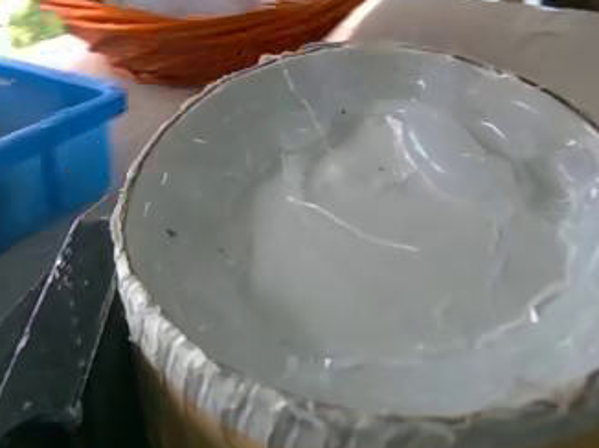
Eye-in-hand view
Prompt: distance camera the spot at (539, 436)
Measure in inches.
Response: 2.2 in or so.

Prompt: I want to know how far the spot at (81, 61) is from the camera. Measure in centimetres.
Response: The spot at (81, 61) sits about 59.6 cm away.

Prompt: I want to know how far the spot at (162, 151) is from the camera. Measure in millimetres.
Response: Depth: 73 mm.

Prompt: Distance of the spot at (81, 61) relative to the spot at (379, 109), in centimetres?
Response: About 56.6 cm apart.

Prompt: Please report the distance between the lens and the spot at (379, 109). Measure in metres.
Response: Its depth is about 0.078 m.

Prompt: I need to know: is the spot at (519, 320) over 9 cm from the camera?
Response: no

